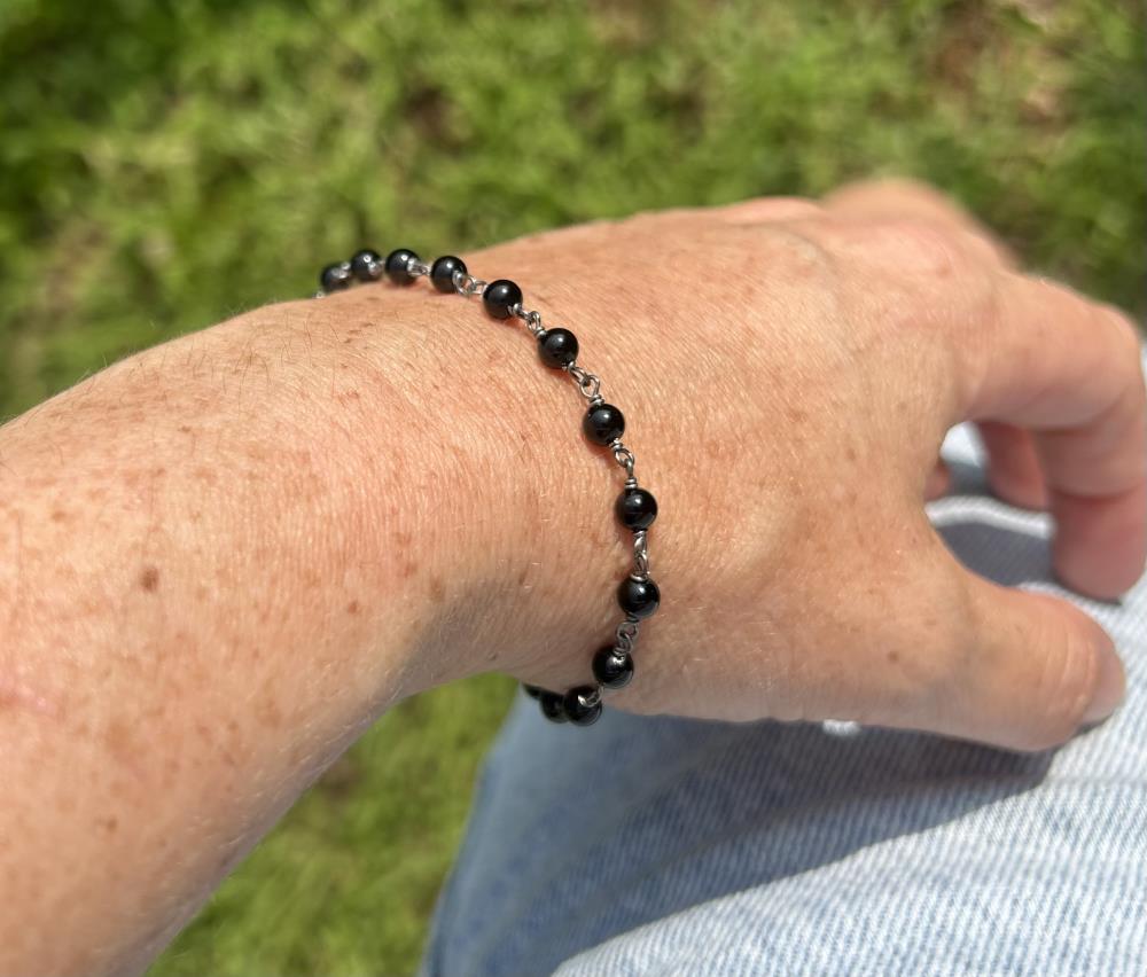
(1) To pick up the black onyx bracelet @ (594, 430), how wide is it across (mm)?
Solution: The real width of the black onyx bracelet @ (594, 430) is roughly 5 millimetres.
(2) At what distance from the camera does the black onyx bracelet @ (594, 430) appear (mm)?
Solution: Seen from the camera, the black onyx bracelet @ (594, 430) lies at a depth of 191 millimetres.
